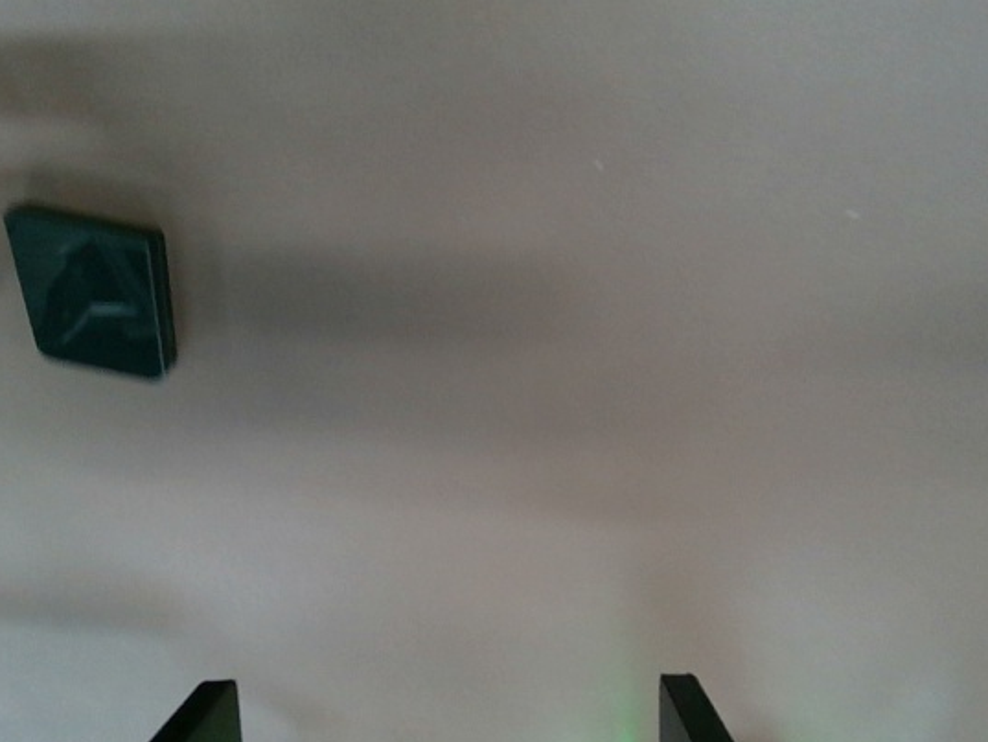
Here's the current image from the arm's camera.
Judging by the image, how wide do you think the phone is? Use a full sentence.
The physical width of the phone comes out to 3.0 inches.
